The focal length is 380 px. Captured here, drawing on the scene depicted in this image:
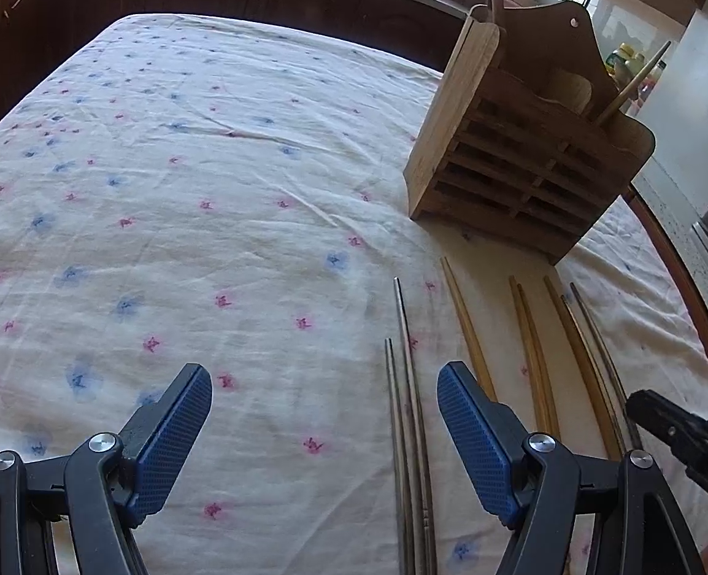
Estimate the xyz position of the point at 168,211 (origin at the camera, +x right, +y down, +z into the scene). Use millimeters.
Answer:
(-100, -41, 185)

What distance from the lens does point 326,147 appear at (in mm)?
270

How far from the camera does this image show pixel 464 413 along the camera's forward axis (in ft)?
0.322

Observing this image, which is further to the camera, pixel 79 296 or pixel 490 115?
pixel 490 115

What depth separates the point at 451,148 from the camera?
0.691 feet

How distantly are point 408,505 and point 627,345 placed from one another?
248mm

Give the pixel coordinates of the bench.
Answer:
(154,208)

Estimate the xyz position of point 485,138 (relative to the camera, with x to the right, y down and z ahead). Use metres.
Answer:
(0.080, -0.086, 0.203)

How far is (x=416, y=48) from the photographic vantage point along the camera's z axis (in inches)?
44.03

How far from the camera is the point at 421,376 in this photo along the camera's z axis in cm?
18.0

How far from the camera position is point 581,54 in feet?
0.659

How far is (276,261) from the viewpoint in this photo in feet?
0.627

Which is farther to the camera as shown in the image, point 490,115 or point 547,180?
point 547,180

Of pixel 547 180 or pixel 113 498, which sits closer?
pixel 113 498

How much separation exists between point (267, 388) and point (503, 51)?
20.1 cm

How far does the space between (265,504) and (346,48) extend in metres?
0.493

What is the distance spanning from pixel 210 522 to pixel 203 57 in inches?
15.35

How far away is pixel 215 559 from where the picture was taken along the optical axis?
0.337 feet
